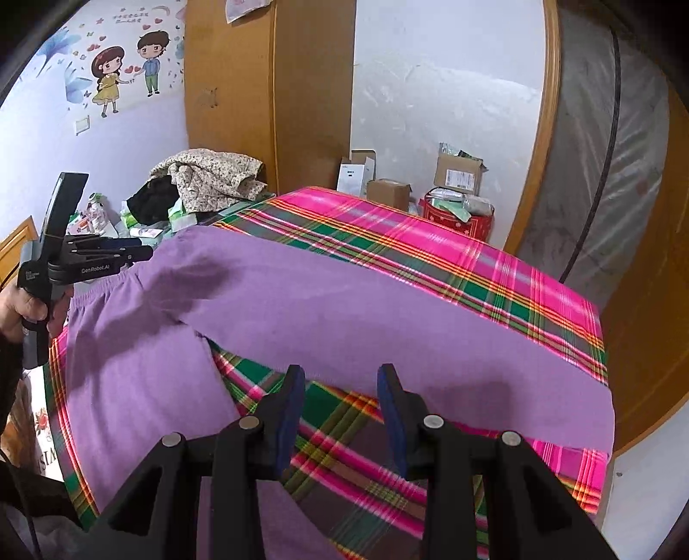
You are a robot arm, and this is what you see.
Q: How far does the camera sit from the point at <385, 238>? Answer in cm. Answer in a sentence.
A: It's about 46.1 cm away.
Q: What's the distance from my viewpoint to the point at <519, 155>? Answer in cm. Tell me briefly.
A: 83.1 cm from the camera.
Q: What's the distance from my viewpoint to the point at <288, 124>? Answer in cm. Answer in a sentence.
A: That's 91.1 cm.
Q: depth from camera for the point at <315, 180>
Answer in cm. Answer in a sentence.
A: That's 123.5 cm.
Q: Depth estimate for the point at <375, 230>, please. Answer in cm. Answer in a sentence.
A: I'd say 47.9 cm.
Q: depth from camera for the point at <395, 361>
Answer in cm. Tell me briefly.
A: 26.9 cm from the camera.
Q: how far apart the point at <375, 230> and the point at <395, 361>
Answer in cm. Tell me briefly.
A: Just about 28.7 cm.
